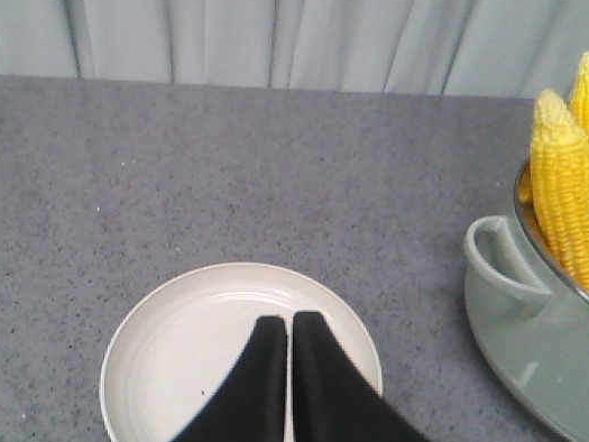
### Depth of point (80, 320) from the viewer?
Maybe 17.7 in.

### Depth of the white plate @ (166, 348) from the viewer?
Maybe 16.7 in.

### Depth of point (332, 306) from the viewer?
Maybe 17.8 in.

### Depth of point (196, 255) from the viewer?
Maybe 20.1 in.

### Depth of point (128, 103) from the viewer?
Maybe 27.1 in.

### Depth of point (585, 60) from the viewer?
Maybe 16.8 in.

